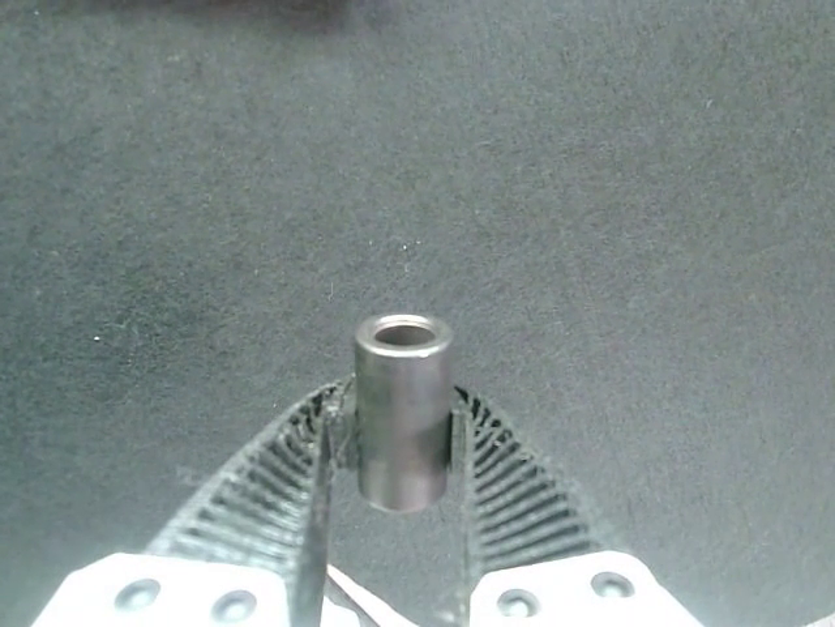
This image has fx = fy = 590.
The grey sleeve sits 0.116 m from the camera.
Side to side, the width of the grey sleeve is about 0.020 m.
The object referred to as the grey sleeve is roughly 0.041 m long.
